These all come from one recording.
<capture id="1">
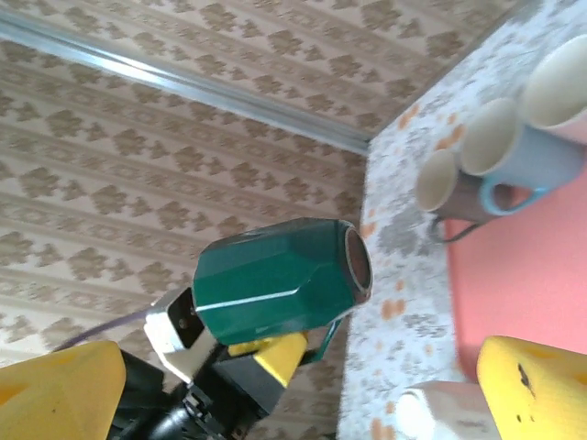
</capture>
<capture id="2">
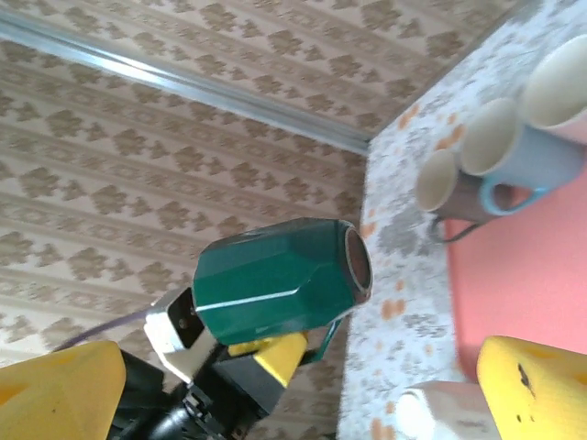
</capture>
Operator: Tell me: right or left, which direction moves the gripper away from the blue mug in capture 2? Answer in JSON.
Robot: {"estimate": "left"}
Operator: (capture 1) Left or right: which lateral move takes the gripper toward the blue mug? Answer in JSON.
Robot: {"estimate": "right"}
